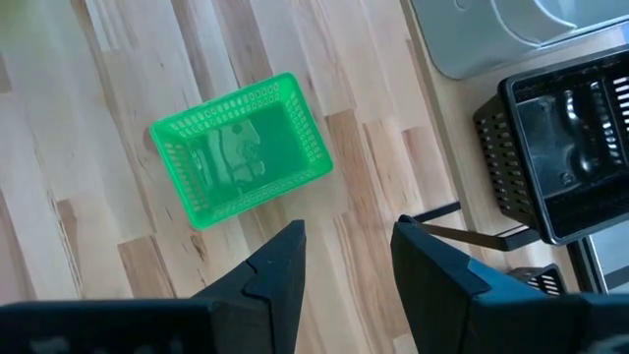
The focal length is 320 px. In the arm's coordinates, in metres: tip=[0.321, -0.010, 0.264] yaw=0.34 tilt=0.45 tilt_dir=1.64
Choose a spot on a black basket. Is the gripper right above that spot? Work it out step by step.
Black basket: pixel (553, 119)
Where the gripper would land: (298, 211)
Offset right in the image ≈ 0.201 m
Offset up in the image ≈ 0.080 m
Image right, in the arm's axes = (cos(yaw), sin(yaw)) = (cos(0.34), sin(0.34)) = (0.943, 0.333)
Image up, in the arm's axes = (-sin(yaw), cos(yaw)) = (-0.333, 0.943)
Move = offset right · image right + offset up · image up = 0.201 · (0.943, 0.333) + 0.080 · (-0.333, 0.943) = (0.163, 0.142) m
New position = tip + move = (0.321, -0.010) + (0.163, 0.142) = (0.484, 0.132) m
Length of the move = √(0.163² + 0.142²) = 0.216 m
Lined up (within 0.02 m)? 0.216 ≥ 0.02, so no
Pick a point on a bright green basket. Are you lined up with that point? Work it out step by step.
Bright green basket: pixel (243, 151)
Where the gripper would land: (298, 211)
Offset right in the image ≈ -0.065 m
Offset up in the image ≈ 0.070 m
Image right, in the arm's axes = (cos(yaw), sin(yaw)) = (cos(0.34), sin(0.34)) = (0.943, 0.333)
Image up, in the arm's axes = (-sin(yaw), cos(yaw)) = (-0.333, 0.943)
Move = offset right · image right + offset up · image up = -0.065 · (0.943, 0.333) + 0.070 · (-0.333, 0.943) = (-0.085, 0.044) m
New position = tip + move = (0.321, -0.010) + (-0.085, 0.044) = (0.236, 0.034) m
Length of the move = √((-0.085)² + 0.044²) = 0.096 m
Lined up (within 0.02 m)? 0.096 ≥ 0.02, so no
